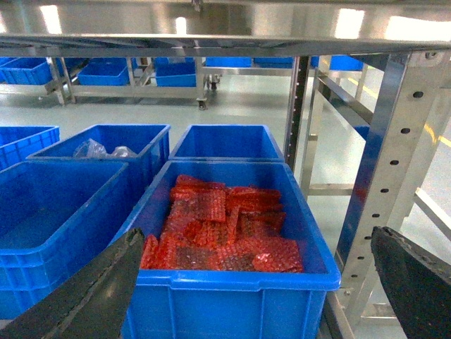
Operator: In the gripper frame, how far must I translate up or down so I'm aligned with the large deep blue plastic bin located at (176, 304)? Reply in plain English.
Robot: Move 291 millimeters down.
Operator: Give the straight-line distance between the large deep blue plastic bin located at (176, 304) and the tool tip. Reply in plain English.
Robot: 353 millimeters in a straight line.
